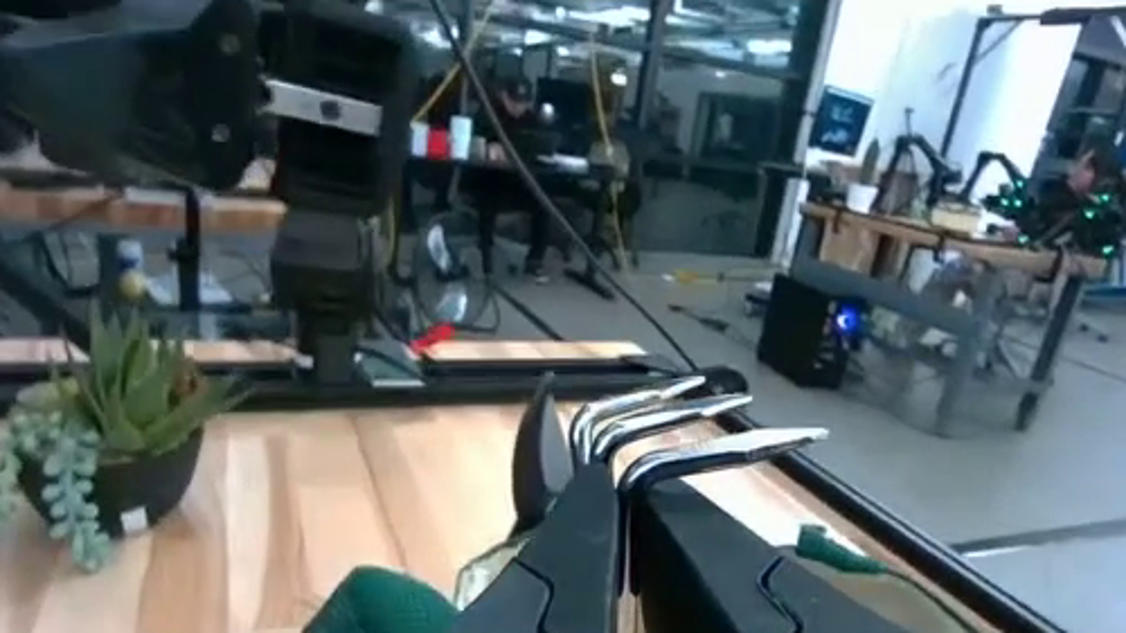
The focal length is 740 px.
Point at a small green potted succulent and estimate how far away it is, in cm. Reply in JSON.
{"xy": [100, 442], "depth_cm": 39.7}
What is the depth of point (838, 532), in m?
0.56
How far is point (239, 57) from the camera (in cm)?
20.0
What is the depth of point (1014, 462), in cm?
299.1
